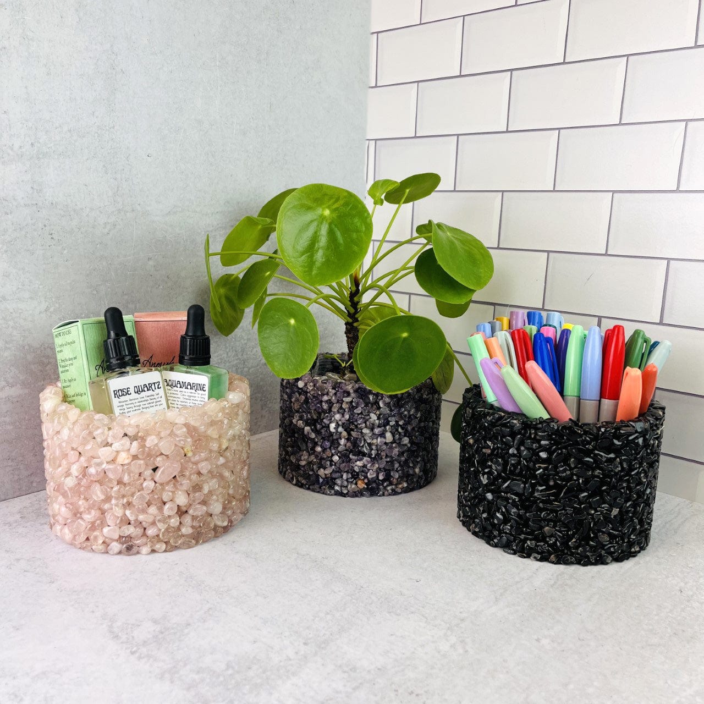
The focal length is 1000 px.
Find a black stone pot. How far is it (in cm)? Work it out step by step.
Position in the image: (558, 483)
Edges: (460, 470), (654, 497)
Span in the image = √((654 - 460)² + (497 - 470)²) = 196 px
True span ≈ 13.7 cm
Distance from the camera = focal length · true span / span in the image = 1000 · 13.7 / 196 = 69.9 cm
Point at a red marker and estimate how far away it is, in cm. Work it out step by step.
Position in the image: (611, 372)
Edges: (607, 419), (616, 325)
Span in the image = √((616 - 607)² + (419 - 325)²) = 94 px
True span ≈ 6.7 cm
Distance from the camera = focal length · true span / span in the image = 1000 · 6.7 / 94 = 71.3 cm
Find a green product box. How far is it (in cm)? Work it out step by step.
Position in the image: (82, 356)
Edges: (68, 402), (93, 317)
Span in the image = √((93 - 68)² + (402 - 317)²) = 89 px
True span ≈ 6.4 cm
Distance from the camera = focal length · true span / span in the image = 1000 · 6.4 / 89 = 71.9 cm
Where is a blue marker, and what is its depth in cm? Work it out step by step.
Position in the image: (590, 377)
Edges: (588, 422), (594, 325)
Span in the image = √((594 - 588)² + (422 - 325)²) = 97 px
True span ≈ 6.8 cm
Distance from the camera = focal length · true span / span in the image = 1000 · 6.8 / 97 = 70.1 cm
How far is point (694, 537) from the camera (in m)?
0.760
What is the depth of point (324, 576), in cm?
68.1
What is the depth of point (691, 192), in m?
0.794
